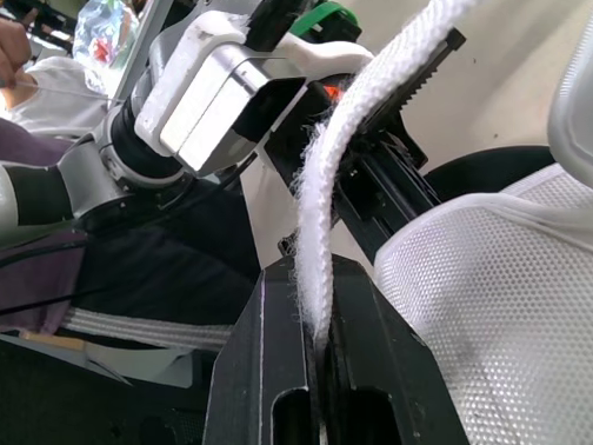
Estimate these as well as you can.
Input: Give me the range from the camera to the spot at pixel [362, 138]. Report lengths in centimeters.
Output: 16.2 cm
Input: The spot at pixel [557, 270] and the spot at pixel [413, 144]: which is further from the camera?
Output: the spot at pixel [413, 144]
Input: How far is the spot at pixel [270, 10] from me, looking through this camera, in centimeters?
Output: 12.9 cm
Input: Could you estimate how far the spot at pixel [525, 236] is from the camera, in centimeters?
Output: 12.2 cm
